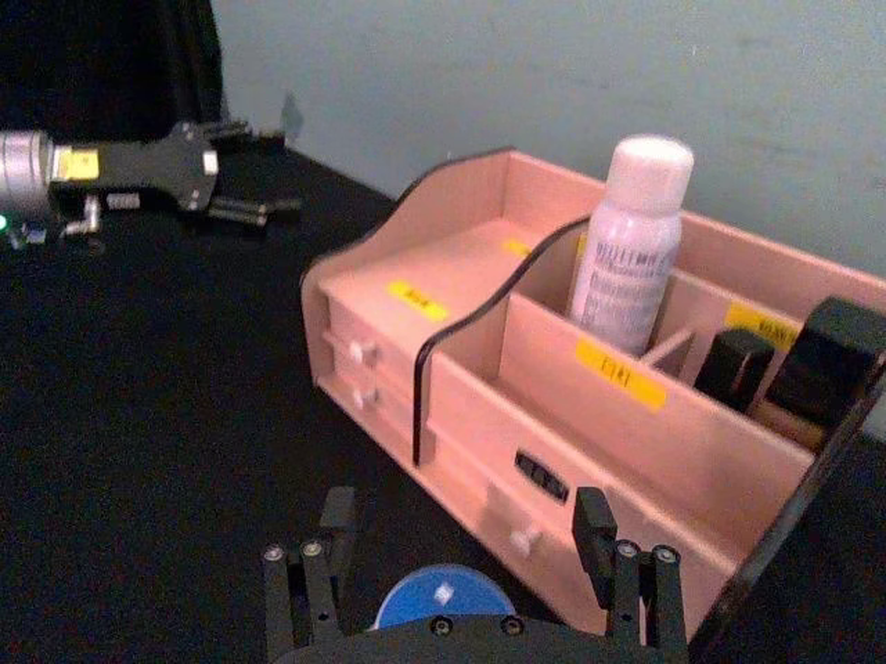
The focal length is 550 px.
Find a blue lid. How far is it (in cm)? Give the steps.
Location: (438, 588)
Edges: (385, 599), (499, 586)
Apparent span = sqrt((499 - 385)**2 + (599 - 586)**2) = 115 px
Real span ~ 4.5 cm
Depth = focal length * real span / apparent span = 550 * 4.5 / 115 = 21.5 cm
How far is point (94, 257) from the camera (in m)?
0.530
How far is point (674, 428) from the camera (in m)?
0.248
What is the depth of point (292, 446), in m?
0.344
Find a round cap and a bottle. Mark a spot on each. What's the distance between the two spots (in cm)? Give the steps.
Round cap: at (651, 169), depth ~ 23.7 cm
Bottle: at (631, 242), depth ~ 25.3 cm
Offset in the image plane ~ 3.0 cm
Depth offset = 25.3 - 23.7 = 1.6 cm
Distance = sqrt(offset in the image plane**2 + depth offset**2) = sqrt(3.0**2 + 1.6**2) = 3.4 cm
